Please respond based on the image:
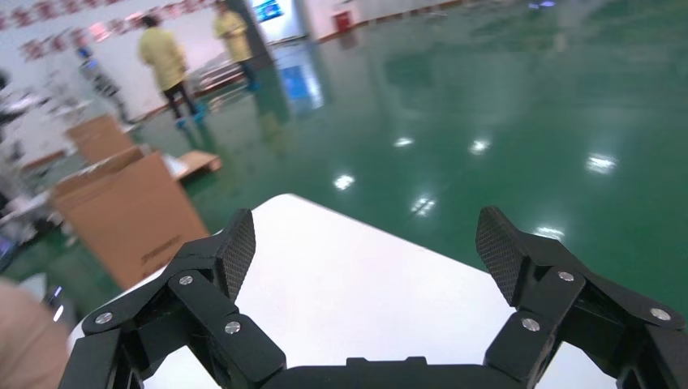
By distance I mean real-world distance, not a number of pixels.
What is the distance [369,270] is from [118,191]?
1.219 meters

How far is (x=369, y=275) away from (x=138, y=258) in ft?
4.218

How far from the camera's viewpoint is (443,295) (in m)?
0.538

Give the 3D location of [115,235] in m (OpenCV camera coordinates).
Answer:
(-0.930, 0.149, 1.415)

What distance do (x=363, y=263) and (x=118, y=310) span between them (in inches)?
22.38

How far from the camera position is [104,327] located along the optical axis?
84mm

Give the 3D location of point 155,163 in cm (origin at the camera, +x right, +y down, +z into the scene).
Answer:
(-79.0, -14.6, 145.7)

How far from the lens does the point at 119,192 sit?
4.557 ft

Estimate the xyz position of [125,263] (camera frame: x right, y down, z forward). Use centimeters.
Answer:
(-92.3, 27.3, 146.8)

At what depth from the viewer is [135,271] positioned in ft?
4.931

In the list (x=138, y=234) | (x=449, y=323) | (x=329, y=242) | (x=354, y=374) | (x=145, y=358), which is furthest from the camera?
(x=138, y=234)

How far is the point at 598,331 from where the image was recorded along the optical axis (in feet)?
0.306

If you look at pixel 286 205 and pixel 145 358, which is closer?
pixel 145 358

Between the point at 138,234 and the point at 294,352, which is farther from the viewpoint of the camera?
the point at 138,234

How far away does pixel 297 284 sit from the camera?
2.130ft

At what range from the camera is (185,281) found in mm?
98

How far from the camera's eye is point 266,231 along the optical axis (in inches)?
32.39

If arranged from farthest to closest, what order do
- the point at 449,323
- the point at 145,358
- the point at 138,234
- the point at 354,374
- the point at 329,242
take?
the point at 138,234
the point at 329,242
the point at 449,323
the point at 145,358
the point at 354,374

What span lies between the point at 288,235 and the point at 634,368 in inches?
28.71

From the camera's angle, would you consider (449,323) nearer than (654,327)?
No

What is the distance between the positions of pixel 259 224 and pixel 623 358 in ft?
2.672

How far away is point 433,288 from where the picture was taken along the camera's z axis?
553 mm

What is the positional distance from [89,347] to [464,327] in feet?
1.588
